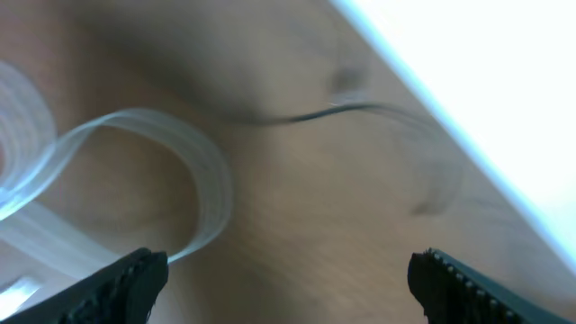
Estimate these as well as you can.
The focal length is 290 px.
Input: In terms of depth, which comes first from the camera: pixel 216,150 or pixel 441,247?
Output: Pixel 216,150
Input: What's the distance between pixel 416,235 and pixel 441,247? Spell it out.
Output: Seven centimetres
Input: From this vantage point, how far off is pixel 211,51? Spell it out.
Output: Twenty-seven centimetres
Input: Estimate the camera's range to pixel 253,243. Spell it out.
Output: Twenty-six centimetres
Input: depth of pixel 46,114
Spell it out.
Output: Nineteen centimetres
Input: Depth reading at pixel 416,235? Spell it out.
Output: Forty centimetres
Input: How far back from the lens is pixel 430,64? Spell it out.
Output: Forty-two centimetres
